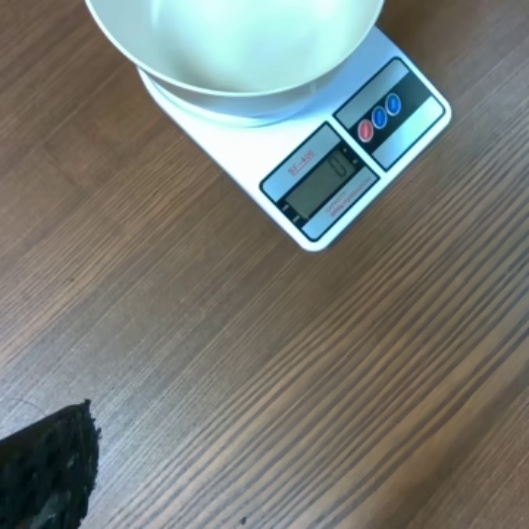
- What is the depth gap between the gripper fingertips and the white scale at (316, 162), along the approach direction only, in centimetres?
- 25.6 centimetres
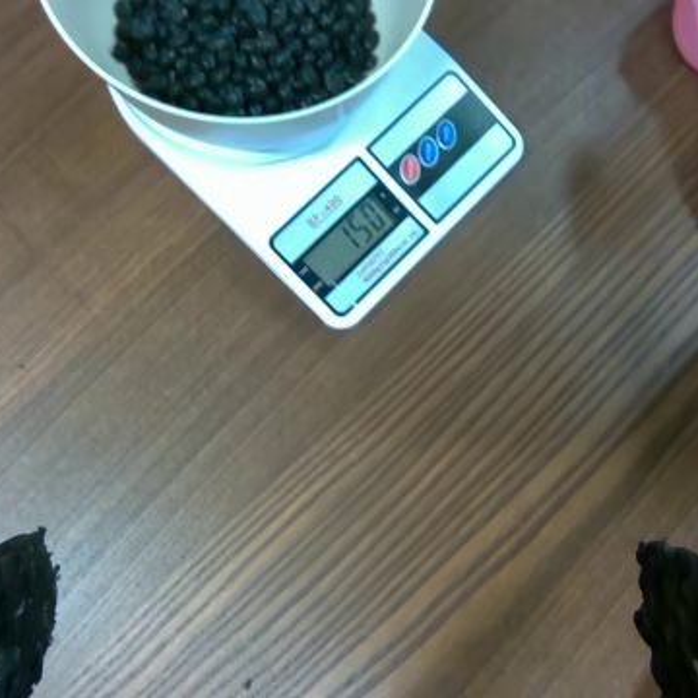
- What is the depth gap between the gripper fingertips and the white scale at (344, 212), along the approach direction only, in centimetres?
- 25.5 centimetres
